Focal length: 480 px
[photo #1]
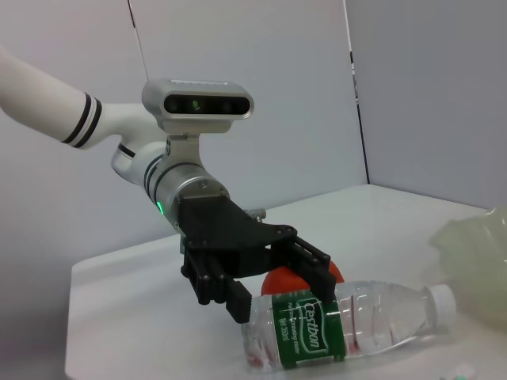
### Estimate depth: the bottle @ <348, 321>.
40.5 cm

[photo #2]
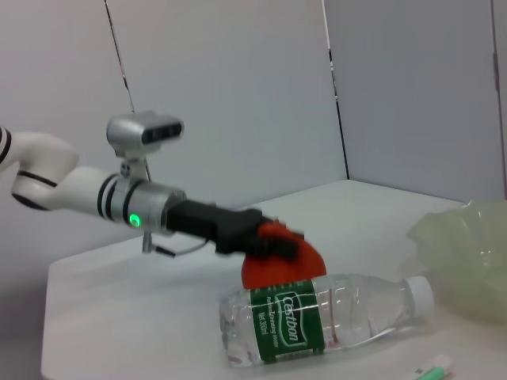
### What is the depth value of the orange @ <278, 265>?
48.6 cm

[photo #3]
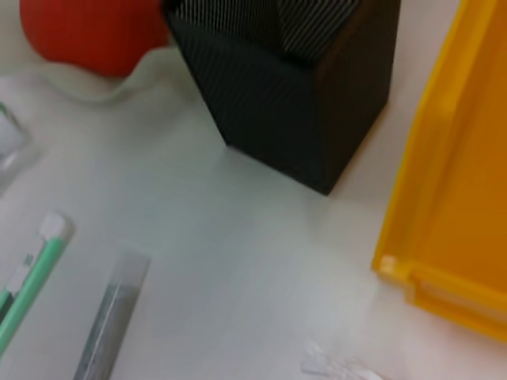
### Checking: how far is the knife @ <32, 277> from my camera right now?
27.2 cm

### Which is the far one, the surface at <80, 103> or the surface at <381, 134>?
The surface at <80, 103>

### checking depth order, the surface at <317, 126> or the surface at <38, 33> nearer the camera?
The surface at <317, 126>

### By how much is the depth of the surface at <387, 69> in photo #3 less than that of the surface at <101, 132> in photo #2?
58.2 cm

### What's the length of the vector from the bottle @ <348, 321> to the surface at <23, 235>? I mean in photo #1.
62.8 cm

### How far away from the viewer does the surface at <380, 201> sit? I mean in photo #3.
26.2 cm

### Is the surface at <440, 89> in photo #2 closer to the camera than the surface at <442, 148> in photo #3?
Nope

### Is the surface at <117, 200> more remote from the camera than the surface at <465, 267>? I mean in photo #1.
Yep

